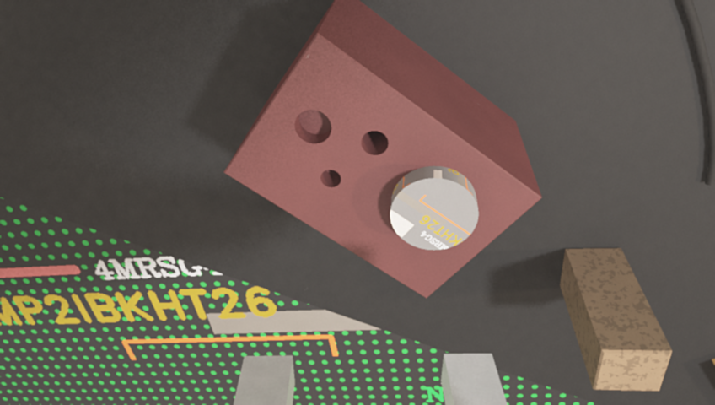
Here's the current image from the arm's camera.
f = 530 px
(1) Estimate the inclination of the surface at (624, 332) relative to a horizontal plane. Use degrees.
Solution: 90
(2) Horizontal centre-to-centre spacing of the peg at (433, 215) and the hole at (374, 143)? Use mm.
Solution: 30
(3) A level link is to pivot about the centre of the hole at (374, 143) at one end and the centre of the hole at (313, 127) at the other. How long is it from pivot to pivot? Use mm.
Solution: 21
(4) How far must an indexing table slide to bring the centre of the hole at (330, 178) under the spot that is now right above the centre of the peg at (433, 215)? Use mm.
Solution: 37
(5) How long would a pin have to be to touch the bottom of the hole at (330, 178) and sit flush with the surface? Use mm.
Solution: 9
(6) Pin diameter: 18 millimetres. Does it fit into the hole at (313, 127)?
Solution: No.
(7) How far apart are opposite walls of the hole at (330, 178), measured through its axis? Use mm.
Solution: 7
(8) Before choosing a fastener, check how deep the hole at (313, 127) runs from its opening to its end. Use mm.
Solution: 7
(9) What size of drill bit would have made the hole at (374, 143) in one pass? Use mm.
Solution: 9
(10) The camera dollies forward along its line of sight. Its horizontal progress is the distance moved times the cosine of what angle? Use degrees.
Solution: 56
